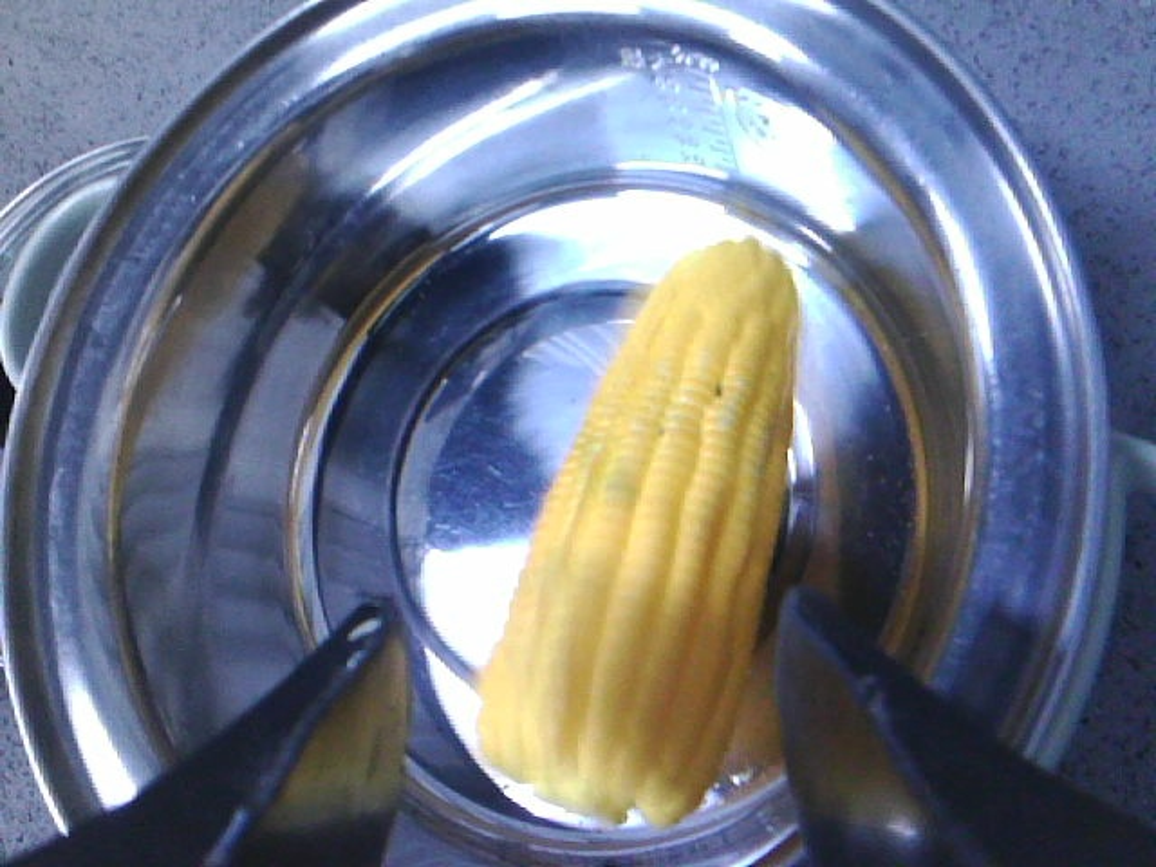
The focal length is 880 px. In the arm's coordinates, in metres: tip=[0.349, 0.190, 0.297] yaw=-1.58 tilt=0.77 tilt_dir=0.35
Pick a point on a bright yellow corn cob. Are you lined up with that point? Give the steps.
Bright yellow corn cob: at (616, 672)
Going straight down, the gripper lands at: (701, 680)
Gap right in the picture ≈ -0.015 m
Gap up in the picture ≈ 0.002 m
Picture right, in the arm's axes = (cos(yaw), sin(yaw)) = (cos(-1.58), sin(-1.58)) = (-0.009, -1.000)
Picture up, in the arm's axes = (-sin(yaw), cos(yaw)) = (1.000, -0.009)
Move = gap right × picture right + gap up × picture up = -0.015 × (-0.009, -1.000) + 0.002 × (1.000, -0.009) = (0.002, 0.015) m
New position = tip + move = (0.349, 0.190) + (0.002, 0.015) = (0.351, 0.205) m
Distance to move = √(0.002² + 0.015²) = 0.015 m
Lined up (within 0.02 m)? 0.015 < 0.02, so yes
